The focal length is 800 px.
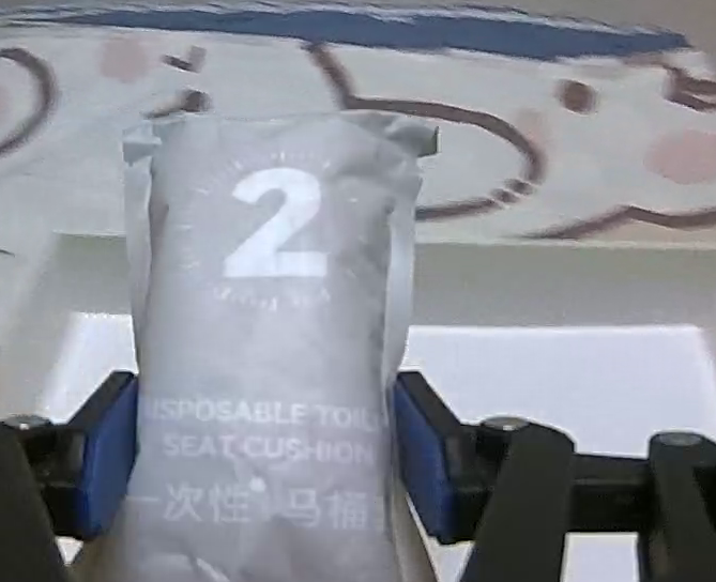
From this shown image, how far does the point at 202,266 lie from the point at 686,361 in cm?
28.6

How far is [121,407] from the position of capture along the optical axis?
0.12m

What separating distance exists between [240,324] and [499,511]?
6.9 cm

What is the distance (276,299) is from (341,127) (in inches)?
1.61

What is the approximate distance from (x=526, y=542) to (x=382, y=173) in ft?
0.32

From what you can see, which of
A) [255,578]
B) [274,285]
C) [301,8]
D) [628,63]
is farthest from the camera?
[301,8]

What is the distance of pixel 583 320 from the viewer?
1.203ft

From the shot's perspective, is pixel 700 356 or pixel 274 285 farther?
pixel 700 356

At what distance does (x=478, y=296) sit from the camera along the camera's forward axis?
14.17 inches

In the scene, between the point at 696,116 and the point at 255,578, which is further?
the point at 696,116

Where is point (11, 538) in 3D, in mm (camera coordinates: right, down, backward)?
(-32, 24, -68)

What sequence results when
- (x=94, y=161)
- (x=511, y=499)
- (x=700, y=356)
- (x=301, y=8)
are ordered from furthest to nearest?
1. (x=301, y=8)
2. (x=94, y=161)
3. (x=700, y=356)
4. (x=511, y=499)

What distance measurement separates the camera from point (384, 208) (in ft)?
0.50

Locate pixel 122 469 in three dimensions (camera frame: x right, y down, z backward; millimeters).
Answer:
(-36, 28, -119)

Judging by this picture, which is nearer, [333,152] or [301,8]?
[333,152]

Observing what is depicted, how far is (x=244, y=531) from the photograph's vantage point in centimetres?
11.7

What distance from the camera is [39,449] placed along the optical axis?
9.9cm

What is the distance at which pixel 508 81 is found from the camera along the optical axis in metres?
0.51

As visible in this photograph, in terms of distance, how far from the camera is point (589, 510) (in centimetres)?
9.1

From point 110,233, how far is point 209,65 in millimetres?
196

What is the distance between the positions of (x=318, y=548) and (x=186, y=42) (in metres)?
0.45

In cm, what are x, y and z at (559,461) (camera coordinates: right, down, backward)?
(2.4, 2.0, -9.0)

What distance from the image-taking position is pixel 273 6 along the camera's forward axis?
58.9 cm
